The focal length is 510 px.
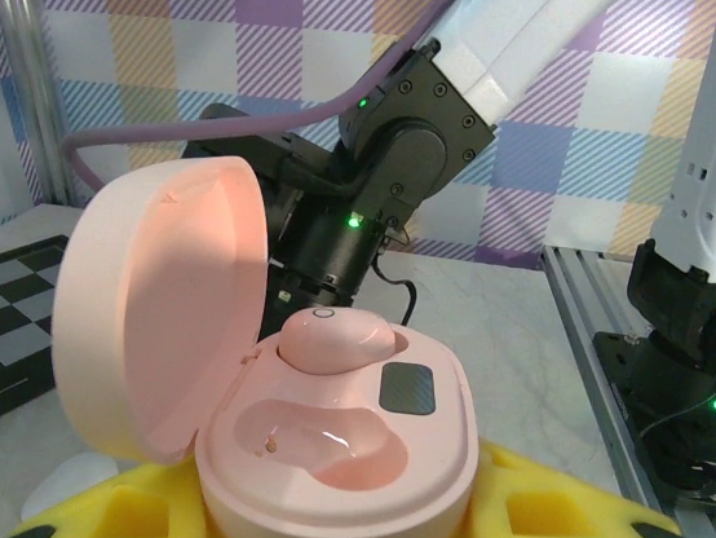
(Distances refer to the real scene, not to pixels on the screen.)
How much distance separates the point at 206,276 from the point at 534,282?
0.595 metres

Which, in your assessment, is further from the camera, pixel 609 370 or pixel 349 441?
pixel 609 370

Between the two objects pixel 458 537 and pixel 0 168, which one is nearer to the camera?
pixel 458 537

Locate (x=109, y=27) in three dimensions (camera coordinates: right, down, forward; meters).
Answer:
(-0.334, -0.324, 0.669)

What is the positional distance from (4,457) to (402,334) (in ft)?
1.217

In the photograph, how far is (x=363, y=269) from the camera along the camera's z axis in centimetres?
29.7

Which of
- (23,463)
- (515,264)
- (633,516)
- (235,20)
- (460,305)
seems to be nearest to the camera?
(633,516)

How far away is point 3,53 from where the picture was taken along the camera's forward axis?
662 mm

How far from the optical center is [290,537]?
2.14 inches

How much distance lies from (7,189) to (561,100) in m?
0.755

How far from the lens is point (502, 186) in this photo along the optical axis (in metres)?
0.694

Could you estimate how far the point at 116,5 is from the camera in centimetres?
65.4

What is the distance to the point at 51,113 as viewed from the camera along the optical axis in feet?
2.354

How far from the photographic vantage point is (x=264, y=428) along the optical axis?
0.233 feet

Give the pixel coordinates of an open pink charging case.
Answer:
[357,485]

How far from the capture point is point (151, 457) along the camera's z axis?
0.059 metres

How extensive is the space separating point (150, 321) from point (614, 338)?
53.8 centimetres

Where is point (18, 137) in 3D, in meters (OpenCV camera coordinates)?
(-0.485, -0.188, 0.704)
